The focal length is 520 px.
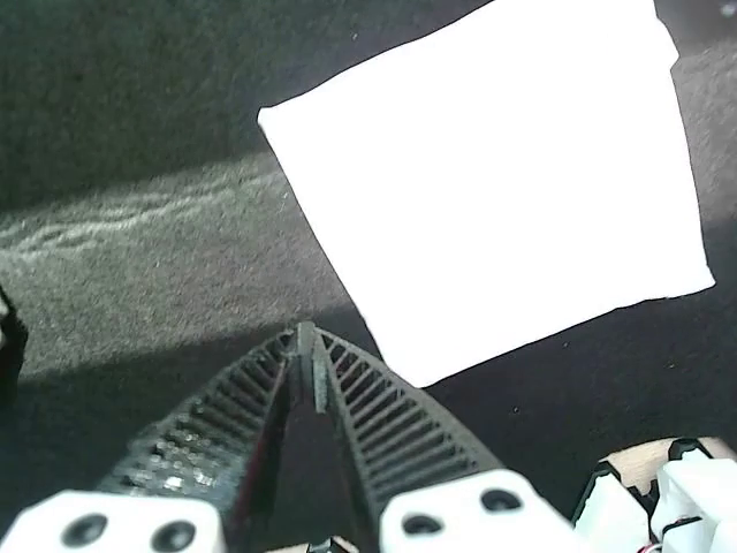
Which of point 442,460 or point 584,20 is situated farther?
point 584,20

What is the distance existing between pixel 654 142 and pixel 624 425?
0.485 feet

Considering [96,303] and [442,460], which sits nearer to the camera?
[442,460]

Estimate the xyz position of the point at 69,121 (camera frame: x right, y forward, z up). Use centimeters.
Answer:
(-12.6, 23.1, 6.5)

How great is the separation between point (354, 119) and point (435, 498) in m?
0.19

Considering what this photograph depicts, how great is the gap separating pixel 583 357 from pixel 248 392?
218 millimetres

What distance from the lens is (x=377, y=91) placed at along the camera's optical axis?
0.23 meters

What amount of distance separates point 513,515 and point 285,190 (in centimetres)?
19.0

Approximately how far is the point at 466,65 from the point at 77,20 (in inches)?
6.61

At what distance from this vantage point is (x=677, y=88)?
0.24 metres

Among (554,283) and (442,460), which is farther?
(554,283)

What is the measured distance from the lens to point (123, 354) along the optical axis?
0.26 metres

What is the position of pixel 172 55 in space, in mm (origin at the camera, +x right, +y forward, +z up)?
(-79, 226, 92)

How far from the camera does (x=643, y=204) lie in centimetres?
25.5

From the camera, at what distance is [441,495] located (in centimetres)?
7.7

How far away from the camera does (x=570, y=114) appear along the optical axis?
0.794ft

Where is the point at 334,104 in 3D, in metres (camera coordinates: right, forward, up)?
(-0.009, 0.234, 0.074)

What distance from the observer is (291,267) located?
25.1 centimetres

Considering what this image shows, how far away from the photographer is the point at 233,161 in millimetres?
238

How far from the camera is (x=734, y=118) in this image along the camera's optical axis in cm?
24.6

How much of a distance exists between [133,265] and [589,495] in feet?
0.88
